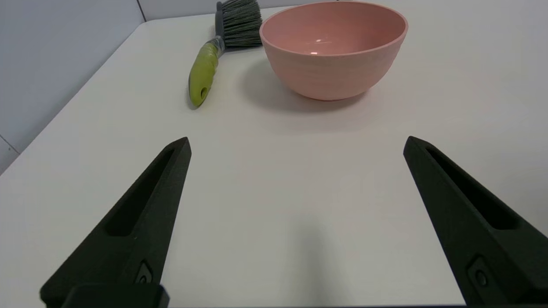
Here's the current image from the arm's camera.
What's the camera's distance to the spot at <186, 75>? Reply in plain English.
Estimated at 0.405 m.
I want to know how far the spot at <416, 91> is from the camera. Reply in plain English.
It's roughly 0.314 m from the lens.
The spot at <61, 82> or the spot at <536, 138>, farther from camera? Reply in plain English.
The spot at <61, 82> lies farther out.
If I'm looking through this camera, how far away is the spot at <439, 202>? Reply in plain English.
0.094 m.
